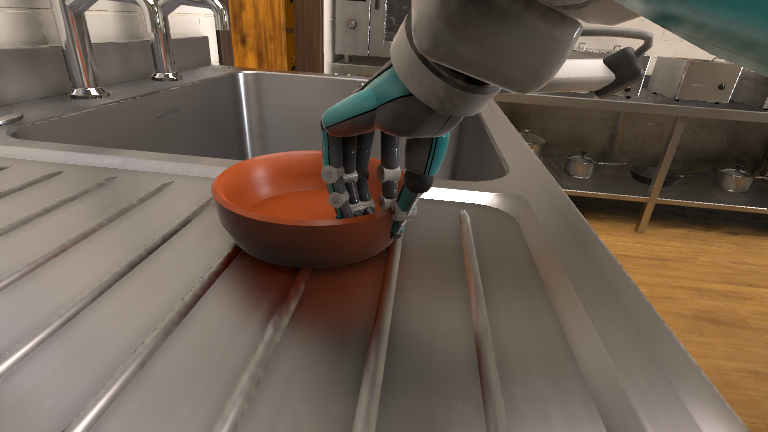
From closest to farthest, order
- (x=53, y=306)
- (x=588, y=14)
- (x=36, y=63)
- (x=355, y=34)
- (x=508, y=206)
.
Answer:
(x=588, y=14) < (x=53, y=306) < (x=508, y=206) < (x=36, y=63) < (x=355, y=34)

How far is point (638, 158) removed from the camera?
111.45 inches

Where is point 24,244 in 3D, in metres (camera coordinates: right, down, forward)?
(-0.198, 0.016, 0.226)

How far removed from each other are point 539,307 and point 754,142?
11.435ft

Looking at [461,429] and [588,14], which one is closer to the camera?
[588,14]

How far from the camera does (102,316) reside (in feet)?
0.58

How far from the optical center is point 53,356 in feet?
0.51

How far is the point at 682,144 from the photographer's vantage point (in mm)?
2761

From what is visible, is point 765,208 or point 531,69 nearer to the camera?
point 531,69

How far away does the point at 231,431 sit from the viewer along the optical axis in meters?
0.13

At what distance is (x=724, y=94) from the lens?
6.872 feet

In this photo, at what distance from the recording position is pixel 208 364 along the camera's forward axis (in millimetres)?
158

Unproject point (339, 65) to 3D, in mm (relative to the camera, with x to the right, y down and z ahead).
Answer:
(-225, -761, 2075)

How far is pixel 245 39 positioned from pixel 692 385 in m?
2.03

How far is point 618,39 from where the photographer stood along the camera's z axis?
8.331 feet

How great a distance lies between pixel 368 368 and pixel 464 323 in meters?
0.05

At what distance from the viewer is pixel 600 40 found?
2.55 meters

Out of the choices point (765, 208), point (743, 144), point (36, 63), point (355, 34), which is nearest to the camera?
point (36, 63)

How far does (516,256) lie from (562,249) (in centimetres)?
2.7

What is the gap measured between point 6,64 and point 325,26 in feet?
5.37

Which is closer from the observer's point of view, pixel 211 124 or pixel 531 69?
pixel 531 69

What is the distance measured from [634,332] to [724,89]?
8.513ft

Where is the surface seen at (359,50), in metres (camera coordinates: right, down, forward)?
(-0.123, -0.832, 2.063)
